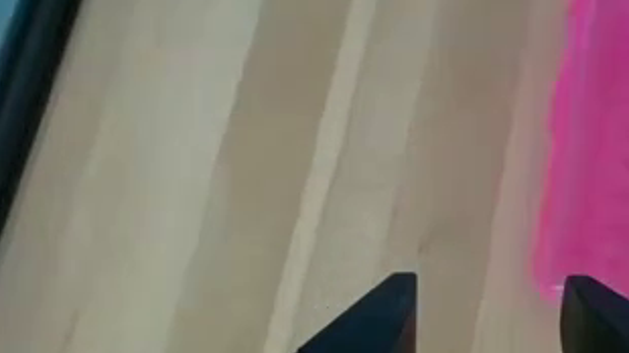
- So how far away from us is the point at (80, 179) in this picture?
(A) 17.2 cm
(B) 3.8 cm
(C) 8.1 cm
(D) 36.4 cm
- D
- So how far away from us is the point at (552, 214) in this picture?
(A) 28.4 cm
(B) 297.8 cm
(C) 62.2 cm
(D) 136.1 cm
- A
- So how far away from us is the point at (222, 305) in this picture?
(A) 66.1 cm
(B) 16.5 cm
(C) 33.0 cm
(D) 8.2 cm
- C
